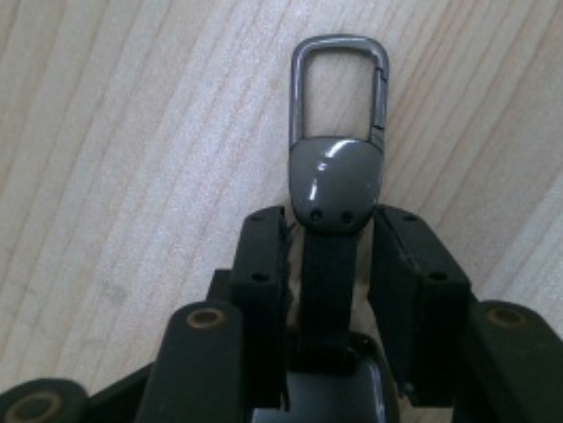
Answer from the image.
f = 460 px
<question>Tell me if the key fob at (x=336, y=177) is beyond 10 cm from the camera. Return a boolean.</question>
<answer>False</answer>
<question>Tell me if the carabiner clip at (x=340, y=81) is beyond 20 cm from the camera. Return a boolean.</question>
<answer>False</answer>
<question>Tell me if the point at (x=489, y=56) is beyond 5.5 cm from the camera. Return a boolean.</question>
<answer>True</answer>
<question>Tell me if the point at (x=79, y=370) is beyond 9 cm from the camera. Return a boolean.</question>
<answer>True</answer>
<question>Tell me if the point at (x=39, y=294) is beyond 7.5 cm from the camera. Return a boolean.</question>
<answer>True</answer>
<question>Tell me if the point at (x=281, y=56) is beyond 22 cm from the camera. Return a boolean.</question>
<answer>False</answer>
